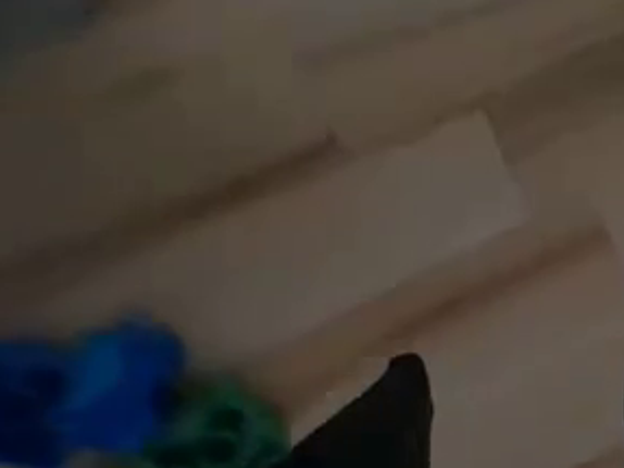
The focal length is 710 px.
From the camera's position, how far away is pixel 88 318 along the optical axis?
239mm

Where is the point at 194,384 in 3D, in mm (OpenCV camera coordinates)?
(-37, 49, 239)

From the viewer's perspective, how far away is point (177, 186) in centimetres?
23.9

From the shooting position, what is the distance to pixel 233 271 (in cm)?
24.0

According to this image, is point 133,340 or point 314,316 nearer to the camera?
point 133,340

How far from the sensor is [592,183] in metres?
0.242

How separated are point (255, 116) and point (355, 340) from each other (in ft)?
0.264

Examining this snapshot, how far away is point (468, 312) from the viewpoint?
242mm

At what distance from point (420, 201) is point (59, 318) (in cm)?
12.0

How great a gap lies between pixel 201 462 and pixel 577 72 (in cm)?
17.9

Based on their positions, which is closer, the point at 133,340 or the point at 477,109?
the point at 133,340

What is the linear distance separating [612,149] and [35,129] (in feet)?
0.621

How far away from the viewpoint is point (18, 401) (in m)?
0.211

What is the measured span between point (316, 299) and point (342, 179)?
1.61 inches

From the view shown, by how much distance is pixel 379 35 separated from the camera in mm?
239

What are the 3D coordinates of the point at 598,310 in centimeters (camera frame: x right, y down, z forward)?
(10.4, 2.8, 24.3)

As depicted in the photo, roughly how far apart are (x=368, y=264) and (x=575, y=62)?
0.103 m

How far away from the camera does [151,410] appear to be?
210mm

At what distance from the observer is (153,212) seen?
0.783 feet

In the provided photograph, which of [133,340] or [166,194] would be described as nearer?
[133,340]

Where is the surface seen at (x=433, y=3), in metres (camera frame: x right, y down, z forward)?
(0.041, -0.078, 0.239)
